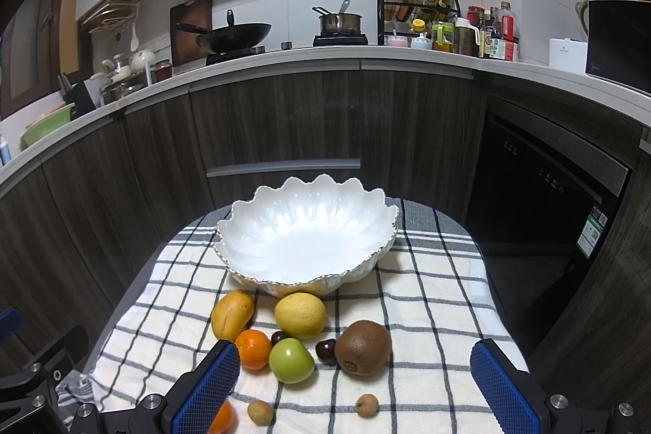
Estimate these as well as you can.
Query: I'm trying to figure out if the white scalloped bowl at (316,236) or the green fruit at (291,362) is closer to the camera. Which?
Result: the green fruit
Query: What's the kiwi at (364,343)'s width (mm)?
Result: about 61 millimeters
